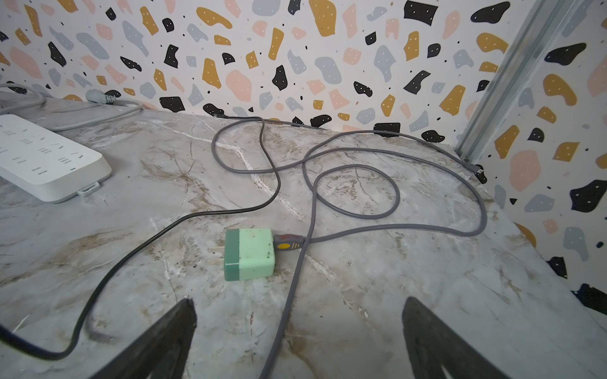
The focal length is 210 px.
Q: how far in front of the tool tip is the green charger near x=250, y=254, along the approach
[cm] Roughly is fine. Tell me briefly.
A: Around 8 cm to go.
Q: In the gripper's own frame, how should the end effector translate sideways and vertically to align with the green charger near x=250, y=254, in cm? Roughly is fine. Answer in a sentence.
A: The gripper should go 5 cm to the left and 5 cm down.
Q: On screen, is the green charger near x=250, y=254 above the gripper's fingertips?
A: Yes.
